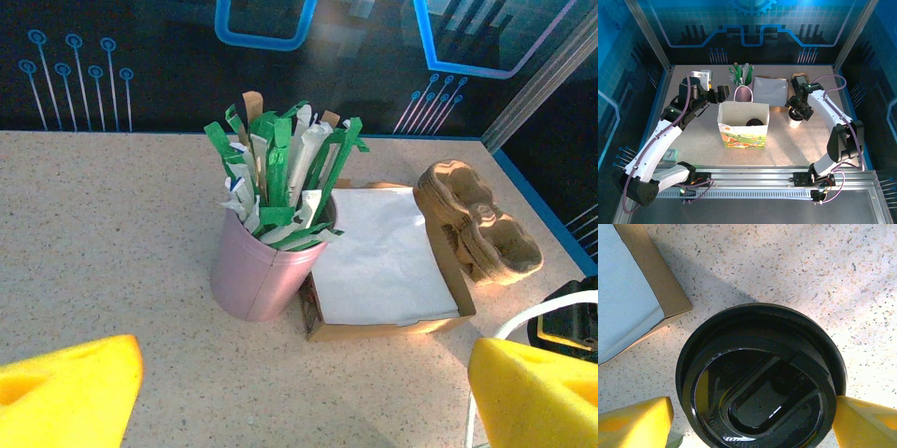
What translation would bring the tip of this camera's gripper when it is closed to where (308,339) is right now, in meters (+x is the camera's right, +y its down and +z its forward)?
(0.010, 0.102, 0.330)

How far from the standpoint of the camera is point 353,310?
43.6 cm

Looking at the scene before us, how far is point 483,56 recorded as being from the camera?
26.05 inches

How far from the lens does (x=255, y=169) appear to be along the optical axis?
28.3 centimetres

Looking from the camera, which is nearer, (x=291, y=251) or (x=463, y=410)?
(x=291, y=251)

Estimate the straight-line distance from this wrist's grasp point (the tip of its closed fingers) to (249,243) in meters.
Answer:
0.222

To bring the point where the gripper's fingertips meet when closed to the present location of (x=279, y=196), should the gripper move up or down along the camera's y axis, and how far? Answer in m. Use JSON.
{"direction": "up", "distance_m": 0.055}

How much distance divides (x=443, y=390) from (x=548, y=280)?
32.5 centimetres

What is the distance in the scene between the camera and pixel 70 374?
69mm

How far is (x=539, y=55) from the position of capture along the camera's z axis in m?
0.699

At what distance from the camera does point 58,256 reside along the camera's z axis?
1.318 ft

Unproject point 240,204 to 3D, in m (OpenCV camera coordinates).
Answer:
(-0.045, -0.015, 0.277)

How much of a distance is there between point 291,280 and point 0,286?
29.8cm

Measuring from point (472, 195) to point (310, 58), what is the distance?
0.341 m

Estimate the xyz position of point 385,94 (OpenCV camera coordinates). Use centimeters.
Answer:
(15.9, -23.7, 66.7)

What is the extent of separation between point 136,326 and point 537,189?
82.8 cm

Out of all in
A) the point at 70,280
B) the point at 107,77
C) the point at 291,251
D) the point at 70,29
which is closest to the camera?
the point at 291,251

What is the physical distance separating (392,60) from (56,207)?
1.792 feet

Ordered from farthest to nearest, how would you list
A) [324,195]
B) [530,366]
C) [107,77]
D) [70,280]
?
[107,77]
[70,280]
[324,195]
[530,366]

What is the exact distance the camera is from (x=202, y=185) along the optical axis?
1.709 ft

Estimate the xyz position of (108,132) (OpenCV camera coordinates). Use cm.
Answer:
(-28.7, -13.8, 54.6)

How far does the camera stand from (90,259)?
409 millimetres

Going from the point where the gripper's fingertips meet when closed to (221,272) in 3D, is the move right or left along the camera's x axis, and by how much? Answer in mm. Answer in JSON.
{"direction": "left", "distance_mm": 83}

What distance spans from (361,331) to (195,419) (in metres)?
0.197

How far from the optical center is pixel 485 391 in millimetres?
86

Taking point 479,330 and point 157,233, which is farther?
point 479,330

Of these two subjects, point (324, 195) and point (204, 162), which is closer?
point (324, 195)
